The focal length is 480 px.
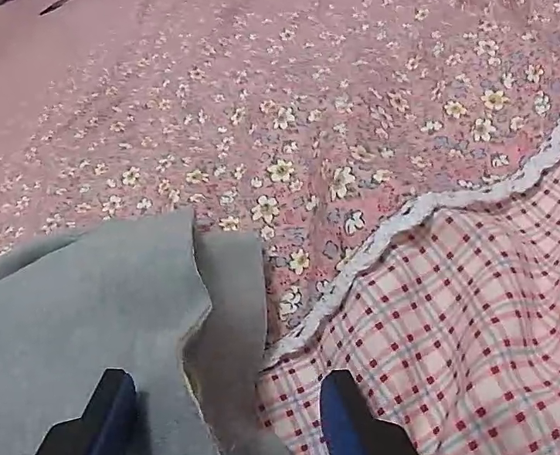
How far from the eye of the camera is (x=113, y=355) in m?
0.133

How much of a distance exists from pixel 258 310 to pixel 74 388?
6.5 centimetres

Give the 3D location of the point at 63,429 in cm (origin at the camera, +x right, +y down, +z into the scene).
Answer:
(-4.4, 4.2, 8.5)

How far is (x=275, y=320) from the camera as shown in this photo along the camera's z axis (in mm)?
161

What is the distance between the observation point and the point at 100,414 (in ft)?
0.302

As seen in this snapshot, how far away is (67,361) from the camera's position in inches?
5.35

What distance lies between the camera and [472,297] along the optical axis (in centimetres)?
13.1

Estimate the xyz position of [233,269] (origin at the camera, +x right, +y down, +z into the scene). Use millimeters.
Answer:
(-16, 15, 166)

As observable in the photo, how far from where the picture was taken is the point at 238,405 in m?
0.134

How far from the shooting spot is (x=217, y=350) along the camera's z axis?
14.3 centimetres

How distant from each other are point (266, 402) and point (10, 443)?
3.22 inches

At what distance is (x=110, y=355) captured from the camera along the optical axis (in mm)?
133

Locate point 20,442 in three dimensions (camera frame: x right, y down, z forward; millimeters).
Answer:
(-77, 65, 118)

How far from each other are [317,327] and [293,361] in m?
0.013

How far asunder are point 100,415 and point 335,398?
5.3cm

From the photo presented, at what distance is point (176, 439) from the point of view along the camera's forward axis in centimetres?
10.7
